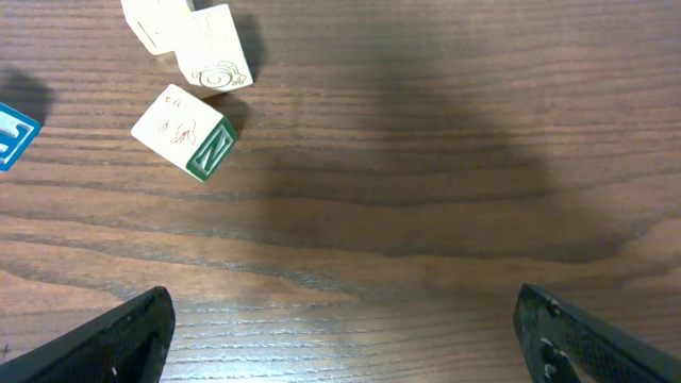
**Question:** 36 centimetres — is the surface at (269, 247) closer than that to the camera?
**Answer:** Yes.

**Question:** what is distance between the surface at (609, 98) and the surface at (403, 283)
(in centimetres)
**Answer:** 16.9

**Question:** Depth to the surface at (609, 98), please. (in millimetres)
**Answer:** 206

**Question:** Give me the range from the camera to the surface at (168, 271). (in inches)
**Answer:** 6.6

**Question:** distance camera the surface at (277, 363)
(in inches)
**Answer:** 6.4

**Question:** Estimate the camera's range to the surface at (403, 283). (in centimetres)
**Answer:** 17.3

